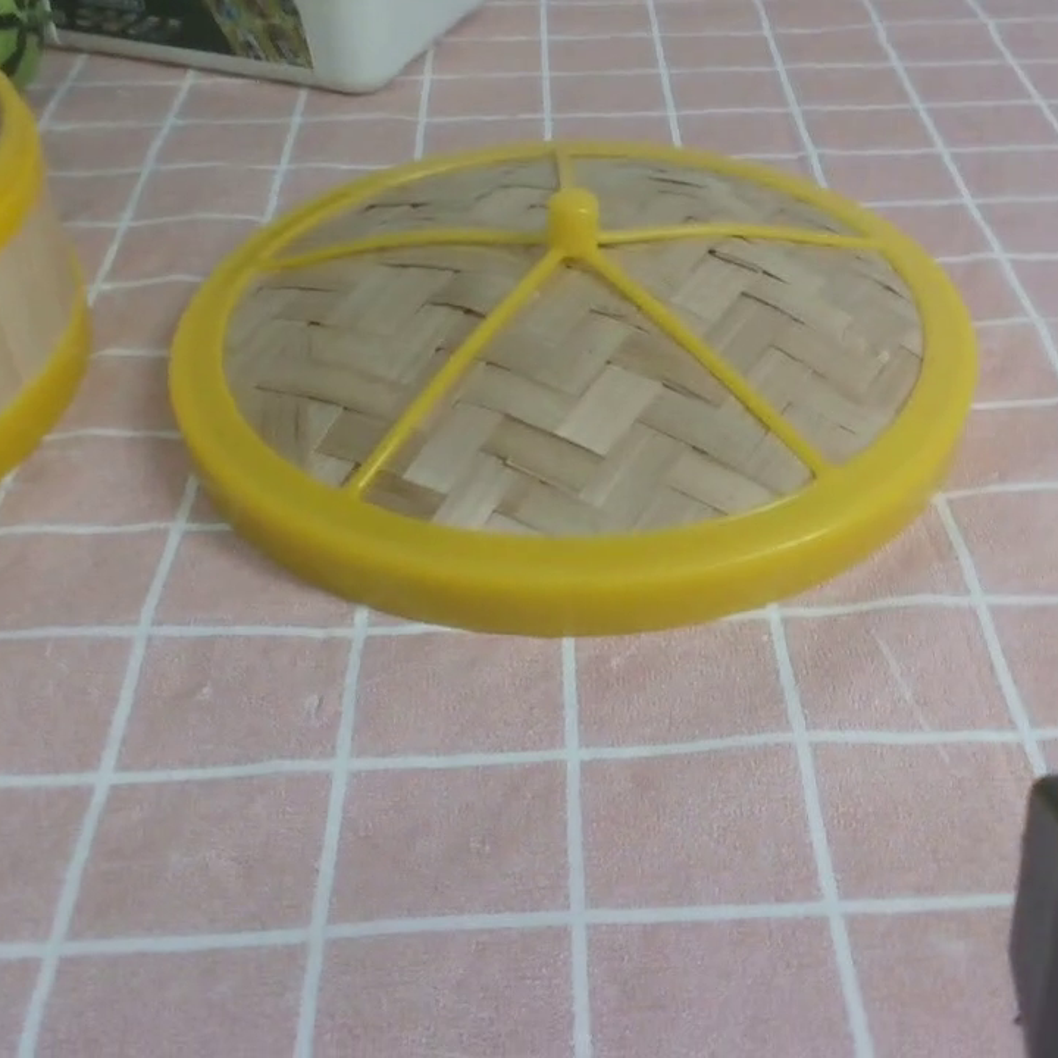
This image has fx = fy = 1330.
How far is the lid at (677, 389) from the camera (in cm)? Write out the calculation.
Actual size ≈ 21.2 cm
Edge pixels: (174, 389), (972, 389)
Size in the image = 972 − 174 = 798 px
Depth = focal length × actual size / size in the image = 1330 × 21.2 / 798 = 35.3 cm
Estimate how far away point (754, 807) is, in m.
0.272
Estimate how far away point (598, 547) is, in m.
0.303
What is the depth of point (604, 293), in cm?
35.6
